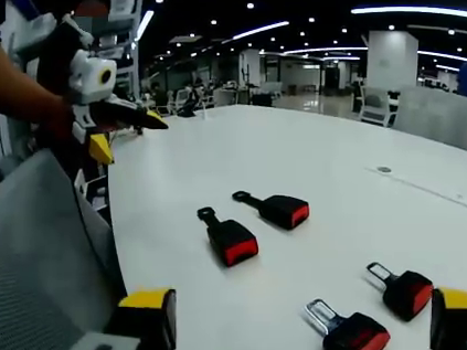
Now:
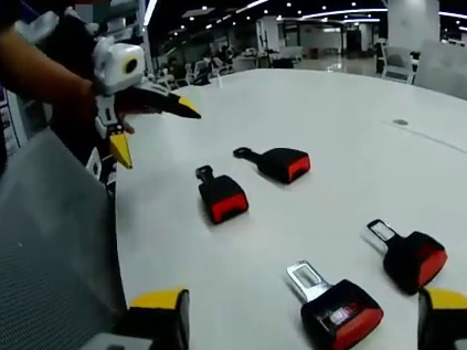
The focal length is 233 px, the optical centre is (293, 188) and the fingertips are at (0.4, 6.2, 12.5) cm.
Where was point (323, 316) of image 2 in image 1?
[344, 341]
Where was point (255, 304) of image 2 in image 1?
[279, 338]
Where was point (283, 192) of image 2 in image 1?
[286, 238]
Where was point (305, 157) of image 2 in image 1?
[305, 205]
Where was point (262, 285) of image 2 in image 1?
[281, 322]
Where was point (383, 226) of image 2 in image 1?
[380, 268]
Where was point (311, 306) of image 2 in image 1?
[332, 336]
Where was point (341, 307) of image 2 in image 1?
[358, 332]
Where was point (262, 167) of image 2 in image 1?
[263, 212]
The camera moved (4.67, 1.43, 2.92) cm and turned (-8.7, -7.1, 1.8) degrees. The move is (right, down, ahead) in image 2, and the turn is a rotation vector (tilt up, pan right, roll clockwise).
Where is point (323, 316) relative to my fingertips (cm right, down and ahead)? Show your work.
Same point in image 1: (344, 341)
Lens distortion: too large to triangulate
Estimated depth: about 13.9 cm
Right of the camera: about 2.0 cm
Down from the camera: about 8.6 cm
Offset = (right, down, depth) - fingertips = (2.0, 8.6, 13.9) - (0.4, 6.2, 12.5) = (1.6, 2.4, 1.4) cm
Between the fingers? no
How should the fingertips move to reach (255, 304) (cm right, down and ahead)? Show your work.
Same point in image 1: (279, 338)
Lens distortion: large, but it has little effect on this depth
With the camera's turn undone = (279, 338) rotated by (8.7, 7.1, -1.8) degrees = (312, 292)
Parallax in x = 312 - 255 = 57 px
Pixels from centre = 312 - 293 = 19 px
Depth = (focal length * move right - pixels from centre * move ahead) / parallax = (233 * 4.67 - 19 * 2.92) / 57 = (1088.11 - 55.48) / 57 = 1032.63 / 57 = 18.1 cm
Right of the camera: about -3.3 cm
Down from the camera: about 9.9 cm
Offset = (right, down, depth) - fingertips = (-3.3, 9.9, 18.1) - (0.4, 6.2, 12.5) = (-3.7, 3.7, 5.6) cm
Between the fingers? no
